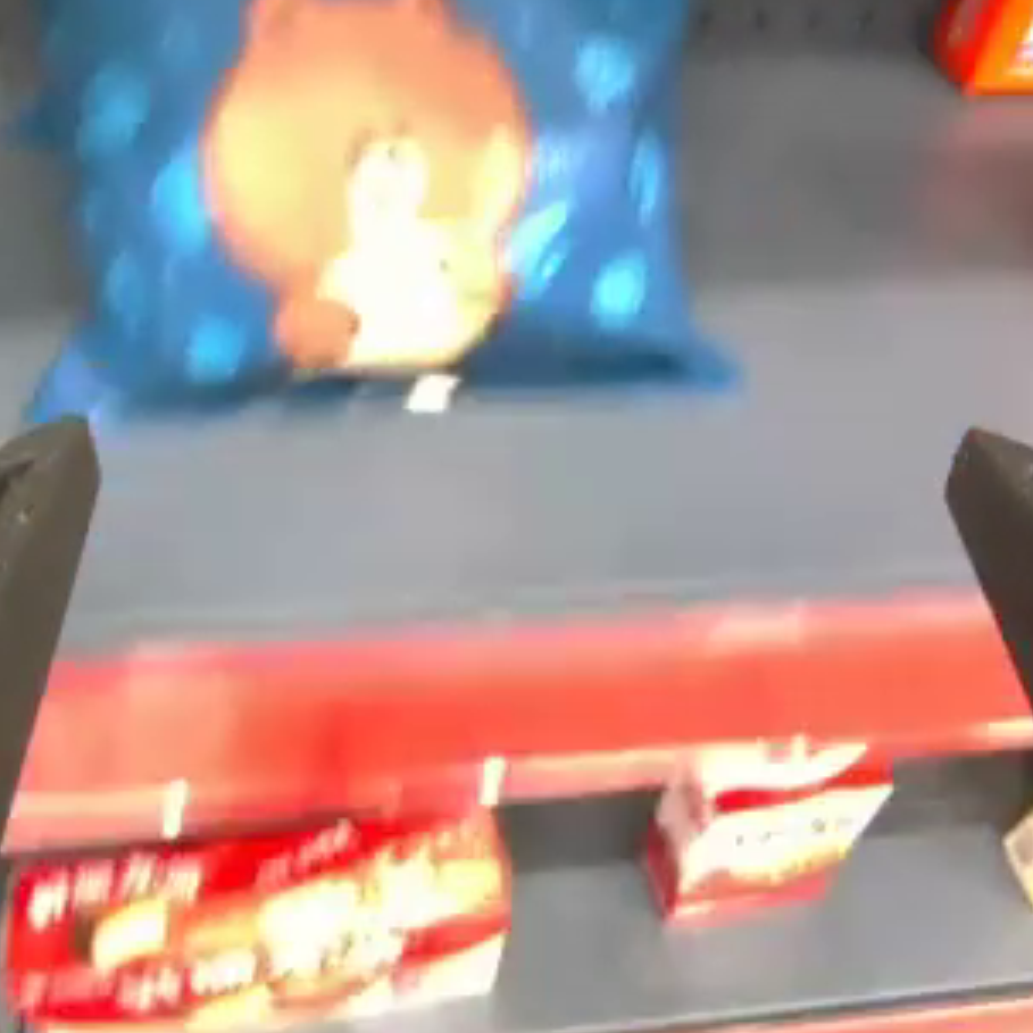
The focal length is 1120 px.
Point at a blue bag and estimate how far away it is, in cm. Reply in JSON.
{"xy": [363, 52], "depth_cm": 30.0}
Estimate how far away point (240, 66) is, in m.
0.294
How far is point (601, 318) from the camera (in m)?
0.351
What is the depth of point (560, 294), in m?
0.349
